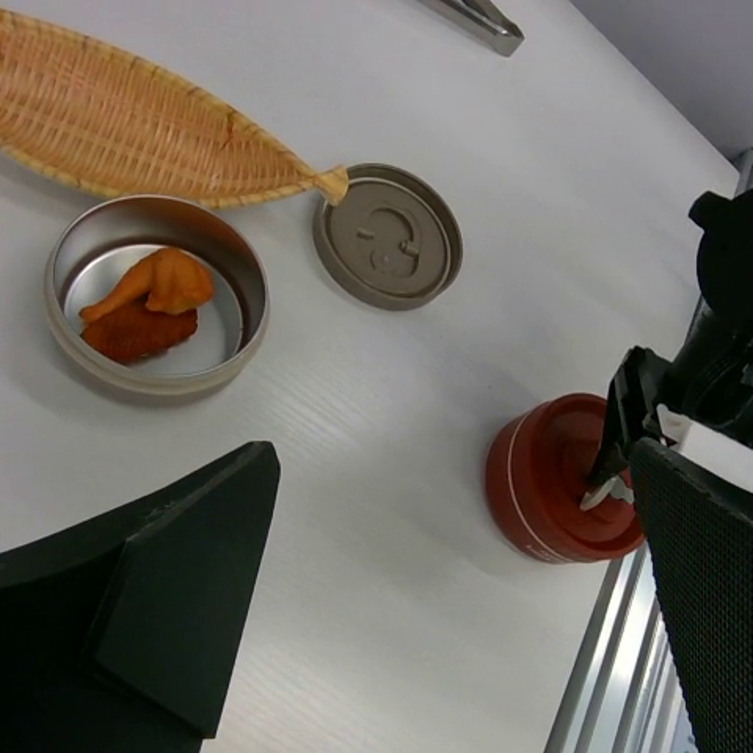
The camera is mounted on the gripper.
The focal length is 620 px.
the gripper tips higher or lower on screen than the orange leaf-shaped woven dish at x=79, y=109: lower
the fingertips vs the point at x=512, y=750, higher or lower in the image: higher
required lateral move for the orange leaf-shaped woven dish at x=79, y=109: left
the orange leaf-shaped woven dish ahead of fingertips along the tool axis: 291 mm
